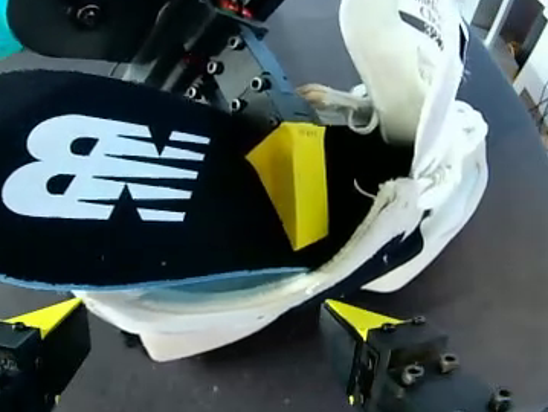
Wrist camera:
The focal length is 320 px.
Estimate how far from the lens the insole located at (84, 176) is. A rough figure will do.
64 mm

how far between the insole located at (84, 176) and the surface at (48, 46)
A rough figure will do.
82 mm

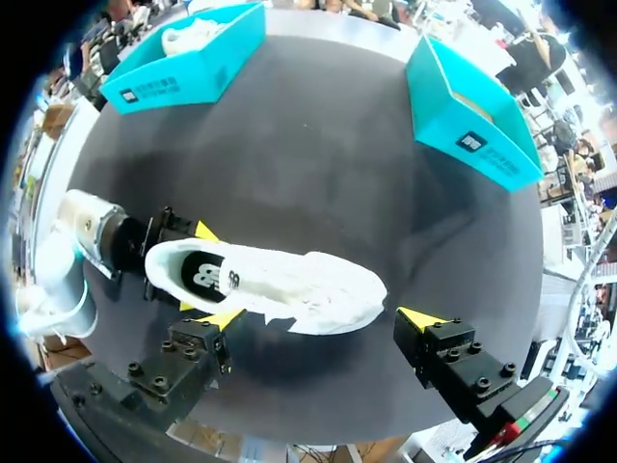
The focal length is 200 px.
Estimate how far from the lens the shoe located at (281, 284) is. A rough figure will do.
194 mm

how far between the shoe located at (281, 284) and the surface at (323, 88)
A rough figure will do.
387 mm

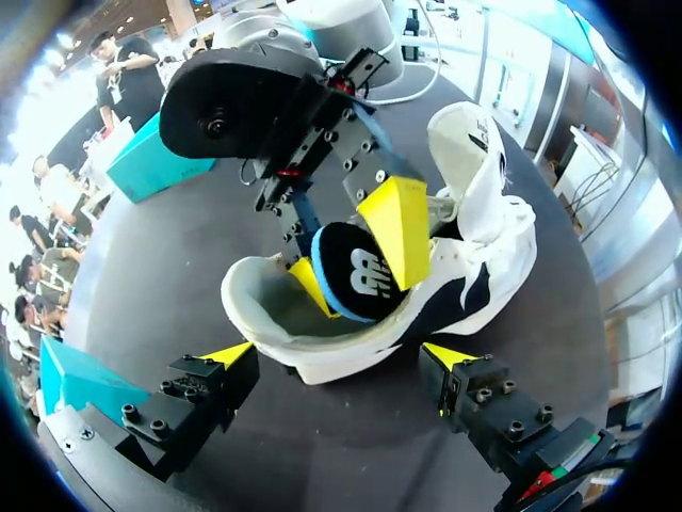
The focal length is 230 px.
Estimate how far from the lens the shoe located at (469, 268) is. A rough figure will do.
118 mm

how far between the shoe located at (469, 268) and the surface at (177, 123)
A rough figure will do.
181 mm

